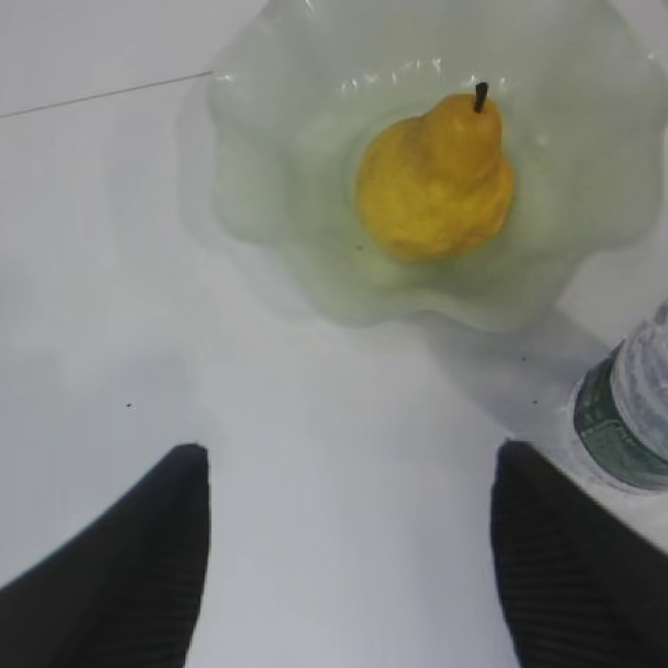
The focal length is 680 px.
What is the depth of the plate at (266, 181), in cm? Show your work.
Actual span ≈ 20.6 cm
Edges: (215, 165), (663, 165)
Apparent span = 663 - 215 = 448 px
Depth = focal length * actual span / apparent span = 680 * 20.6 / 448 = 31.3 cm
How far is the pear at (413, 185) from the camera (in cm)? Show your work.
Actual span ≈ 7.2 cm
Edges: (356, 199), (509, 162)
Apparent span = sqrt((509 - 356)^2 + (199 - 162)^2) = 157 px
Depth = focal length * actual span / apparent span = 680 * 7.2 / 157 = 31.2 cm
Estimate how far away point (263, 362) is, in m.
0.341
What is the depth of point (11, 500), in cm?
32.5
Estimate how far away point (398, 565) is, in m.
0.302
